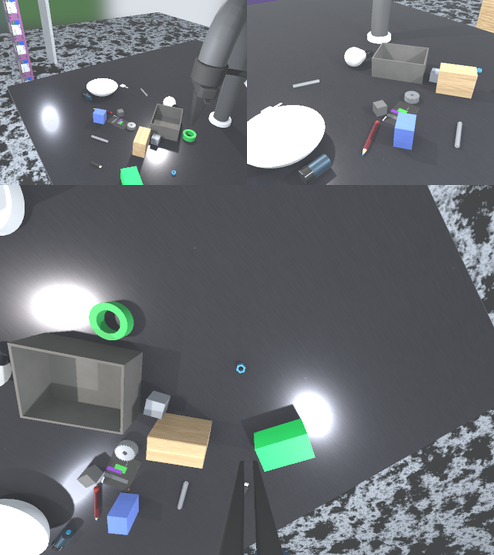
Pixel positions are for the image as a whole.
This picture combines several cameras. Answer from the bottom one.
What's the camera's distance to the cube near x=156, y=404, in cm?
35.1 cm
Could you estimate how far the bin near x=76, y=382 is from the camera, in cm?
36.5 cm
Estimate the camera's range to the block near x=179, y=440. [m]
0.334 m
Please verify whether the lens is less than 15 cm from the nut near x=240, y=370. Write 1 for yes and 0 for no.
0
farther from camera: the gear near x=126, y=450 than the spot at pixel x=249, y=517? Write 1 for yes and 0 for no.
0
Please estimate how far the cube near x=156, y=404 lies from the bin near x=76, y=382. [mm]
137 mm
